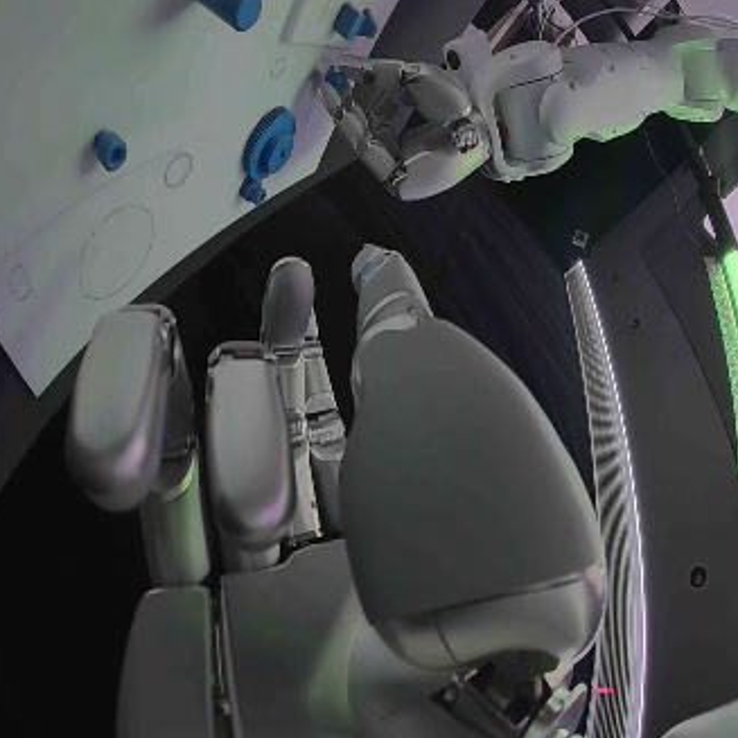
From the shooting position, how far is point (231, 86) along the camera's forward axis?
0.158 metres

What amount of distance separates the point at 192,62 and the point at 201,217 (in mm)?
128

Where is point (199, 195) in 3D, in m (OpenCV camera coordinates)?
(-0.138, -0.112, 0.209)

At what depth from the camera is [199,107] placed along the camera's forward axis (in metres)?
0.147

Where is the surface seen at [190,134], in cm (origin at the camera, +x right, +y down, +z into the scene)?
(-11.8, -12.2, 15.6)

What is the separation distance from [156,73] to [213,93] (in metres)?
0.051

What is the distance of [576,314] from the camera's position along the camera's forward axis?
104.98 inches

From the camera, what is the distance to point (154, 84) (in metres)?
0.107

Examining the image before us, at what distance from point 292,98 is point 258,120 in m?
0.042

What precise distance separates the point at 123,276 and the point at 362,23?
0.261 m

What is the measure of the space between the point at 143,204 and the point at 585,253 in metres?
3.836

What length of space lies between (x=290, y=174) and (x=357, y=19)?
19.2 centimetres

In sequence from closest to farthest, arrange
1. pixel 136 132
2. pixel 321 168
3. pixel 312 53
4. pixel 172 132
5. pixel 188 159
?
pixel 136 132, pixel 172 132, pixel 188 159, pixel 312 53, pixel 321 168

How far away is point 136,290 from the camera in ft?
0.668

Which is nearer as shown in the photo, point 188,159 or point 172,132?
point 172,132

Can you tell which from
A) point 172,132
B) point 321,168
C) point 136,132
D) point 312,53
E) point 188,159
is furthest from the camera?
point 321,168

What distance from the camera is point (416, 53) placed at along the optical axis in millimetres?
397

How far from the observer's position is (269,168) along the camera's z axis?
9.71 inches

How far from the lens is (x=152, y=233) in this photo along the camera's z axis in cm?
18.3

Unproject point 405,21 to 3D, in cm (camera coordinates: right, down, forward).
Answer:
(4.4, -35.3, 28.6)

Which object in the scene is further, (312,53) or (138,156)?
(312,53)

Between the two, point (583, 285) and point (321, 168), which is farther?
point (583, 285)

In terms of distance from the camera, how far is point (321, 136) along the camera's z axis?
0.344 meters
